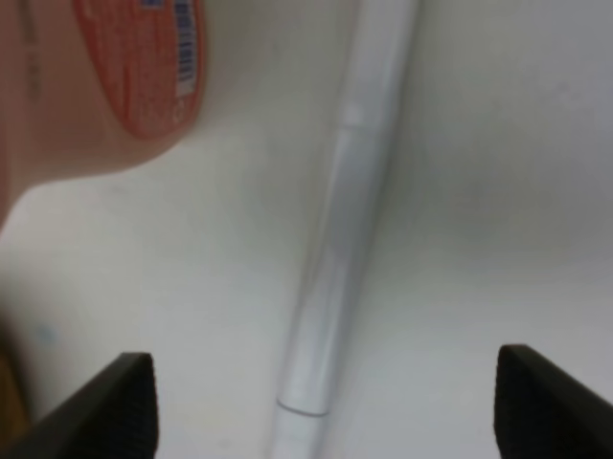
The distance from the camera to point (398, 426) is 0.19 m.
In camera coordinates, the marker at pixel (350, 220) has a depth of 0.17 m.
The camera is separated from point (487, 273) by 0.17 m.
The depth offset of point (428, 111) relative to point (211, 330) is -0.03 m.
